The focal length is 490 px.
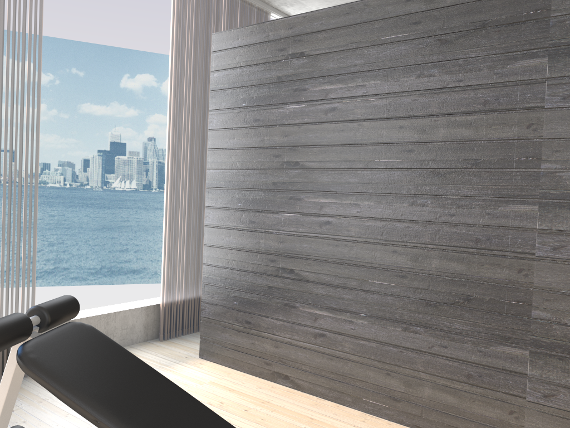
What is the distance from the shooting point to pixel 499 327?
217cm

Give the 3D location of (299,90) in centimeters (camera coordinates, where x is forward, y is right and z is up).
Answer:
(281, 8, 70)

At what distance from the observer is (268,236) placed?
294 cm

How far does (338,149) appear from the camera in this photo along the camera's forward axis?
8.71 ft

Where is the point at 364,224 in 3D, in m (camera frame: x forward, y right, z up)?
(2.56, 0.41, -0.05)

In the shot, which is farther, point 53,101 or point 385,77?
point 53,101

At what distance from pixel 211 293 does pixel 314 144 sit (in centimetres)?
121

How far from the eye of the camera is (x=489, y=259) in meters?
2.20

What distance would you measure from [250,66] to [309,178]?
0.83 m

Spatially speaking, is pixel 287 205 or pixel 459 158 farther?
pixel 287 205

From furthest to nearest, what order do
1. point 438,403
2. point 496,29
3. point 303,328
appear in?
point 303,328
point 438,403
point 496,29

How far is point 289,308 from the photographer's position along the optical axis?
285 cm

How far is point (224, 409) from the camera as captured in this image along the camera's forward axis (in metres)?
2.53

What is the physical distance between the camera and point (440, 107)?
2.33 meters

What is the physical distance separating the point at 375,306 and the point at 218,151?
4.64 ft

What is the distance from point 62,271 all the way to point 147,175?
303 inches

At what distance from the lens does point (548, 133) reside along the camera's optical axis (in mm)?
2056

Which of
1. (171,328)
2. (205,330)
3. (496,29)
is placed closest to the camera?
(496,29)

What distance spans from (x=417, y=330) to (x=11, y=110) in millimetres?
2429

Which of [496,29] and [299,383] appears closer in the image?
[496,29]

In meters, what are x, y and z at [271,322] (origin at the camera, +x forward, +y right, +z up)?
(2.93, -0.08, -0.65)

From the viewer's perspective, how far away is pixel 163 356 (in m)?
3.30

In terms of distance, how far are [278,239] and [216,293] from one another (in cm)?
62
